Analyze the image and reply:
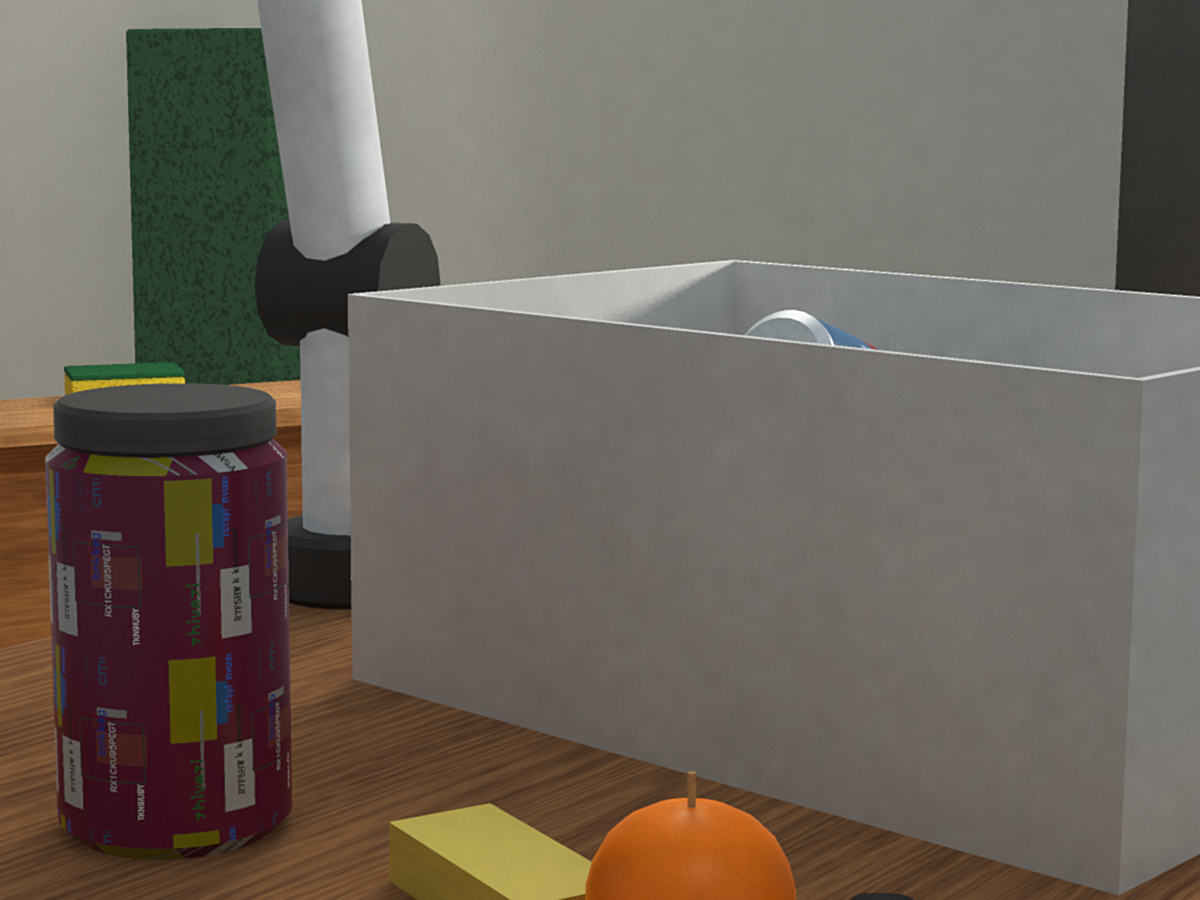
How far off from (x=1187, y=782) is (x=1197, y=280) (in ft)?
4.177

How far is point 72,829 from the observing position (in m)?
0.766

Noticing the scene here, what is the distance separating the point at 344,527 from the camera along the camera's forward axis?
44.12 inches

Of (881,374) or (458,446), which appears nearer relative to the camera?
(881,374)

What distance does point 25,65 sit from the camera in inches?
128.62

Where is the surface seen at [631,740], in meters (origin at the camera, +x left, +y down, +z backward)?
(-0.012, 0.114, -0.875)

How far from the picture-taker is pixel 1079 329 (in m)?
1.010

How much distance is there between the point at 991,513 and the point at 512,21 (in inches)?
117.95

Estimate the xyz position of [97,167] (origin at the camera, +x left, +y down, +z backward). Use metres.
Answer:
(0.750, -0.422, -3.342)

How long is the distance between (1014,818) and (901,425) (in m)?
0.139

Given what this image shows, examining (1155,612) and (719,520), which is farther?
(719,520)

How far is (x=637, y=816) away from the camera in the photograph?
64.5cm

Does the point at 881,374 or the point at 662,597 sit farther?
the point at 662,597

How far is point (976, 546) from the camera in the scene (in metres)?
0.754

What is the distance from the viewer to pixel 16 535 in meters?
2.200

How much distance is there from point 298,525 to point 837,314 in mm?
294

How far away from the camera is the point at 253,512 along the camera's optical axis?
751 millimetres
